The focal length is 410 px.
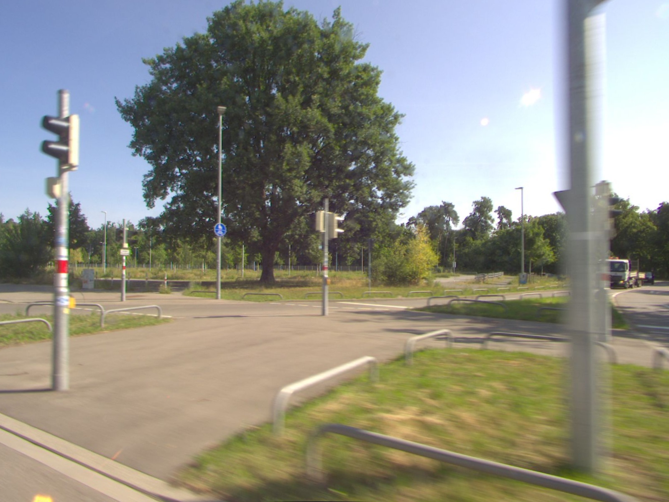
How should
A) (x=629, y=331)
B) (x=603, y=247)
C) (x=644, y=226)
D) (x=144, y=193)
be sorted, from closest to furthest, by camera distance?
(x=603, y=247), (x=629, y=331), (x=144, y=193), (x=644, y=226)

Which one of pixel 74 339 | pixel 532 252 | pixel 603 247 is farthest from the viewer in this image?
pixel 532 252

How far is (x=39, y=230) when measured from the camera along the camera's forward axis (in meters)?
29.7

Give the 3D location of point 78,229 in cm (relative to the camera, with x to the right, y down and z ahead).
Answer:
(-1934, -155, 3027)

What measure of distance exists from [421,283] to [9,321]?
26.9m

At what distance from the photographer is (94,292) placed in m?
20.4

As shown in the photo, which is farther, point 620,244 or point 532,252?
point 620,244

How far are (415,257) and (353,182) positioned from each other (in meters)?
8.84

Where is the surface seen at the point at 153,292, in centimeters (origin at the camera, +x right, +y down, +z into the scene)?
(-965, 210, 2145)

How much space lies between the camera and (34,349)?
23.0 ft

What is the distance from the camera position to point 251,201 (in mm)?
23183

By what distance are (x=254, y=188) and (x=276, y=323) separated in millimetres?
17897

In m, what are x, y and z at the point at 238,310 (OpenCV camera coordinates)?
(-3.40, 2.02, 14.31)

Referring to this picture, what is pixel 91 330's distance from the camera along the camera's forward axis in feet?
28.9

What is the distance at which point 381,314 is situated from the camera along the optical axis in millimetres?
13368

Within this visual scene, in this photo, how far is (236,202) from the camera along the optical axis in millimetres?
23281

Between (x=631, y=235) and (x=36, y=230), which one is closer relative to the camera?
(x=36, y=230)

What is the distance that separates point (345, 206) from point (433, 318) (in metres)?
15.3

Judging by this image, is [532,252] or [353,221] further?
[532,252]

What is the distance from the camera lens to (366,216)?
29303 mm

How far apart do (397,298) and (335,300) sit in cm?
386

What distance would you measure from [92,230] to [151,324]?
26061mm

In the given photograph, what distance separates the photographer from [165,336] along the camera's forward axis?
8372 mm
